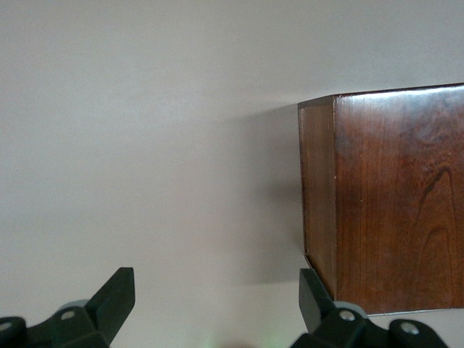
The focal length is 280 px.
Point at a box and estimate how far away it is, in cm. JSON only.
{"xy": [391, 204], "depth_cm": 40.6}
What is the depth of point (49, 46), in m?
0.560
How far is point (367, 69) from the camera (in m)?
0.570
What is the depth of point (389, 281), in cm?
43.0
